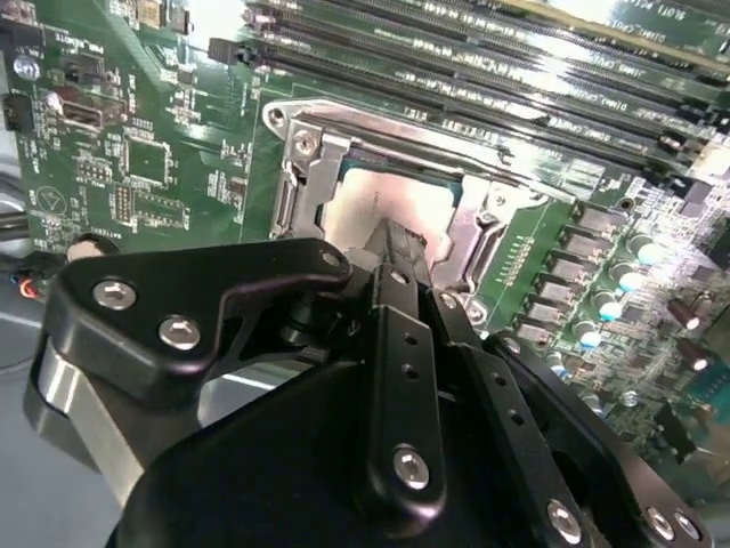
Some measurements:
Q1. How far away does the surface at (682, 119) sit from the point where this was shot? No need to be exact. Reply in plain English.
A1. The camera sees the surface at (682, 119) at a depth of 14 centimetres.

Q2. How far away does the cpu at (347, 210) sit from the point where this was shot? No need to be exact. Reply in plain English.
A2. The camera sees the cpu at (347, 210) at a depth of 16 centimetres.

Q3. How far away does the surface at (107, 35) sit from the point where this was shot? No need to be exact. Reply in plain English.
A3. The camera sees the surface at (107, 35) at a depth of 15 centimetres.

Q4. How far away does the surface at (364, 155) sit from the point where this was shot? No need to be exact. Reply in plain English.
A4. The camera sees the surface at (364, 155) at a depth of 16 centimetres.

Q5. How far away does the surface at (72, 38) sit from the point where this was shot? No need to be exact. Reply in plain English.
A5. The camera sees the surface at (72, 38) at a depth of 15 centimetres.

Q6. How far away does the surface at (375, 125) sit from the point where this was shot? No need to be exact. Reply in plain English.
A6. The camera sees the surface at (375, 125) at a depth of 15 centimetres.

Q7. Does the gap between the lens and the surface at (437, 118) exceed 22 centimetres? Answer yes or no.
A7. No

